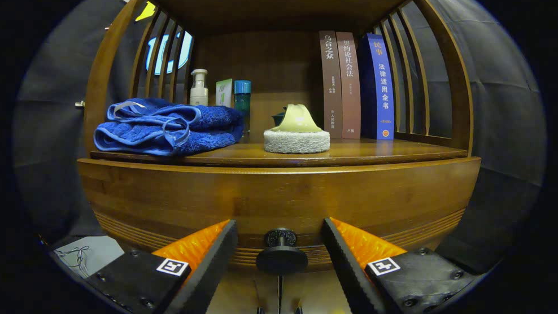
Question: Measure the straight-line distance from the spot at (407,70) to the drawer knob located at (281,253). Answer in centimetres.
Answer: roughly 41.6 cm

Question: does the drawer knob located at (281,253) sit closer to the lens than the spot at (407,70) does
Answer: yes

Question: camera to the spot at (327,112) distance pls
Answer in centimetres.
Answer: roughly 33.5 cm

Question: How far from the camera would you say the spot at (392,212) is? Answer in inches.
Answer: roughly 5.6 in

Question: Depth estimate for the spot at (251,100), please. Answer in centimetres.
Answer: roughly 48.5 cm

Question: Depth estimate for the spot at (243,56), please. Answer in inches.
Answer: roughly 18.0 in

